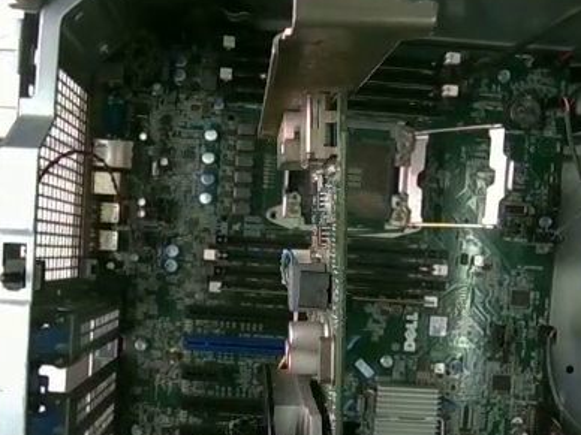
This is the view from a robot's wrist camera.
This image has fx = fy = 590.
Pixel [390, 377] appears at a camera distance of 0.392 meters.
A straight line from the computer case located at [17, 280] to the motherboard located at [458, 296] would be 0.278 meters long.
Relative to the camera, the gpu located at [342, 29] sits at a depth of 0.104 meters.
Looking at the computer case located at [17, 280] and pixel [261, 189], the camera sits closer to the computer case located at [17, 280].
